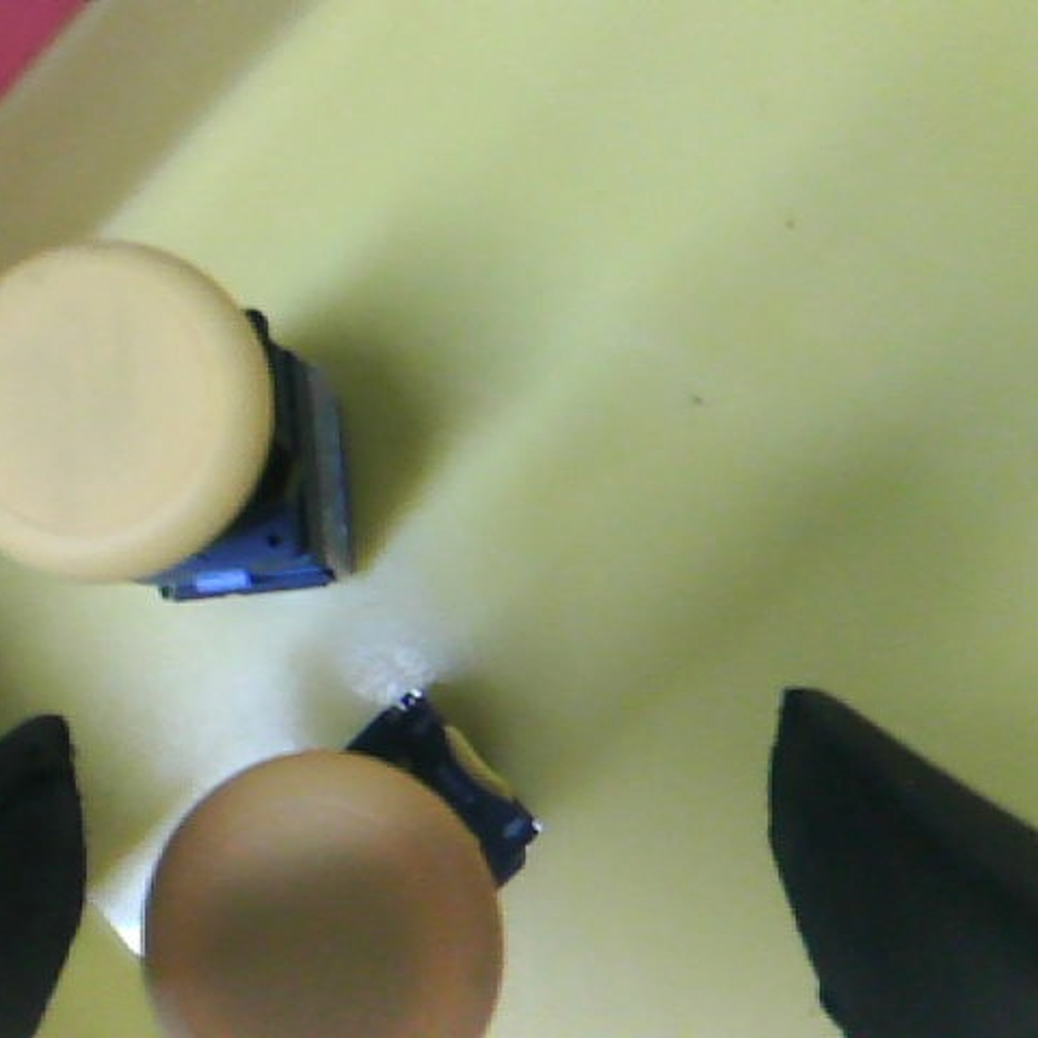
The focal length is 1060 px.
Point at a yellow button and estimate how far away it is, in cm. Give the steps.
Pixel: (102, 405)
Opposite edges: (102, 243), (102, 578)
Size in the image = 578 − 243 = 335 px
Actual size ≈ 3.6 cm
Depth = focal length × actual size / size in the image = 1060 × 3.6 / 335 = 11.4 cm
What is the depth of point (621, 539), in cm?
17.9
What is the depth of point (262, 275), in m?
0.193
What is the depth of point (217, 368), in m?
0.114
